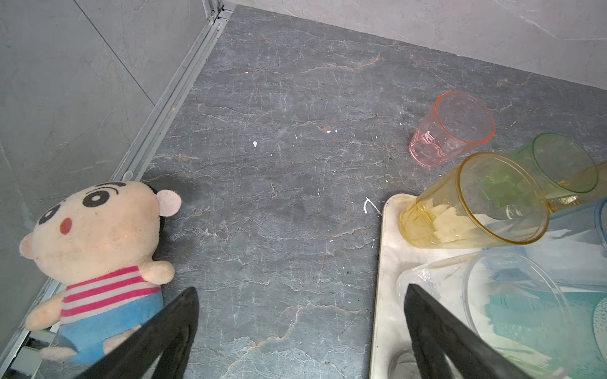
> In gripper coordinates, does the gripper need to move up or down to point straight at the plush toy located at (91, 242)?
down
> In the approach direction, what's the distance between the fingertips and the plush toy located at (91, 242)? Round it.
10 centimeters
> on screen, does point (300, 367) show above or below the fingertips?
below
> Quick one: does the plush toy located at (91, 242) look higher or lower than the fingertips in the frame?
higher
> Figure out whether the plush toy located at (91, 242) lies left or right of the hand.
left
